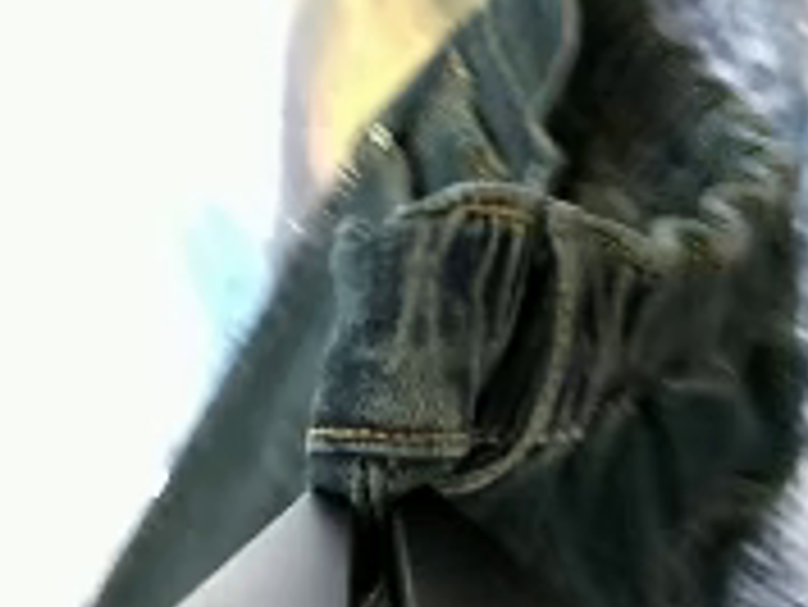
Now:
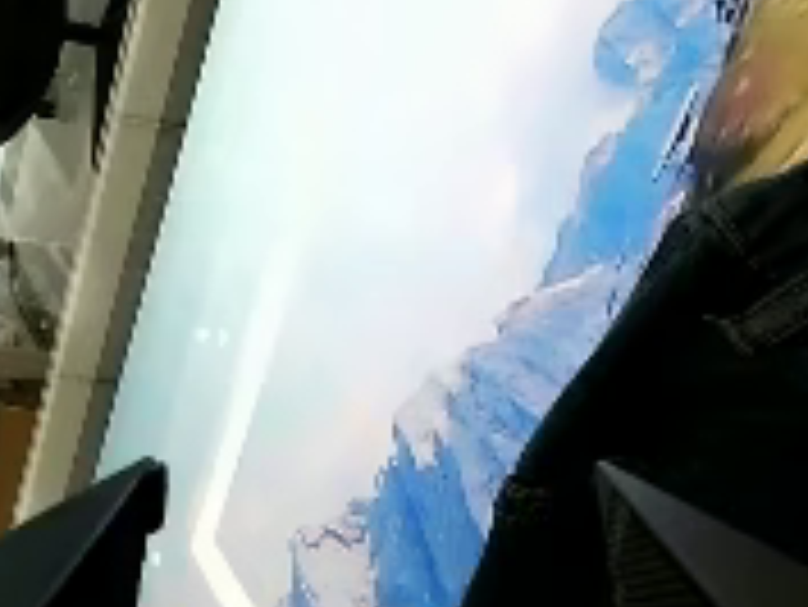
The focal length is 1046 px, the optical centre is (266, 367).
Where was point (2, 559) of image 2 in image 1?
on the gripper
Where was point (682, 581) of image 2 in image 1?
on the gripper
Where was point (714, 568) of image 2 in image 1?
on the gripper
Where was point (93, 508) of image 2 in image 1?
on the gripper
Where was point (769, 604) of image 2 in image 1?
on the gripper
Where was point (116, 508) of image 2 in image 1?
on the gripper
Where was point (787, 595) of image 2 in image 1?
on the gripper
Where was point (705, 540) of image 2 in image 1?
on the gripper
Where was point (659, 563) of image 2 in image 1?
on the gripper
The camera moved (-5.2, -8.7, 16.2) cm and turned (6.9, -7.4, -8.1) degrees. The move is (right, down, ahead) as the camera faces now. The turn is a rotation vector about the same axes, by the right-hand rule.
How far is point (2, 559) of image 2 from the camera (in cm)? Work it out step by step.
In image 1: it moves with the camera, so can't triangulate
Estimated depth ≈ 12.8 cm
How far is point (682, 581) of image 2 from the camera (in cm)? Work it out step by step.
In image 1: it moves with the camera, so can't triangulate
Estimated depth ≈ 13.1 cm
